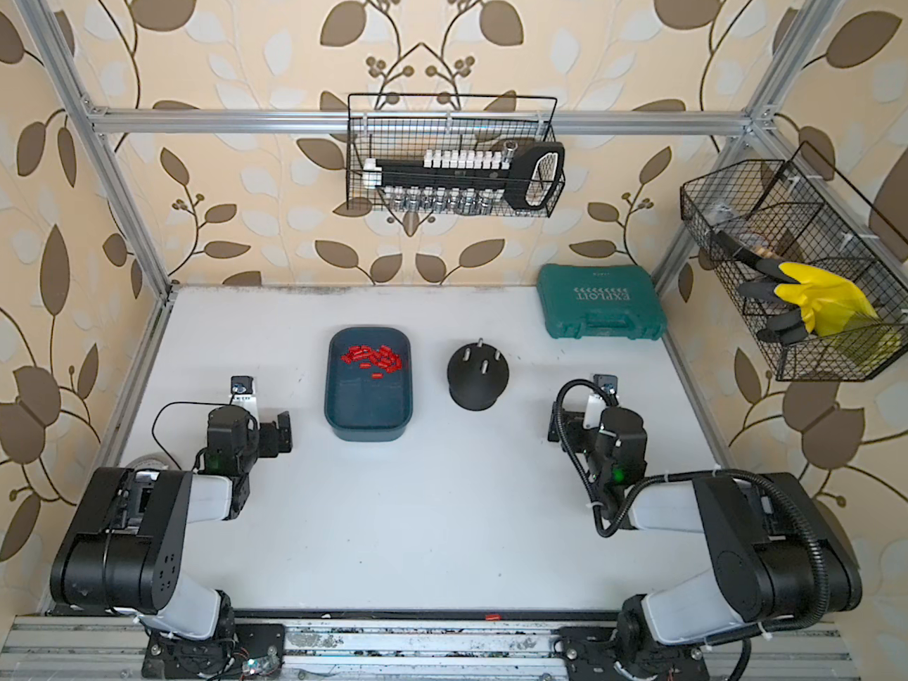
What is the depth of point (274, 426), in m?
0.86
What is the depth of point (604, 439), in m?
0.74
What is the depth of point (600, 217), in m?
1.12
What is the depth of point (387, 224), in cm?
113.2
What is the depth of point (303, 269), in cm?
122.6
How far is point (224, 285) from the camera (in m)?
1.25
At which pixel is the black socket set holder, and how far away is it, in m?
(470, 180), 0.860 m
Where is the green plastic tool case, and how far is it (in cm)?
(615, 300), 113.7 cm
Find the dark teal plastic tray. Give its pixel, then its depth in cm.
(354, 406), 113.7 cm
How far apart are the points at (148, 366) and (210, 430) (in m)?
0.46
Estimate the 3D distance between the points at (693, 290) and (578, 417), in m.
0.53
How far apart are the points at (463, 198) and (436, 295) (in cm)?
37.2
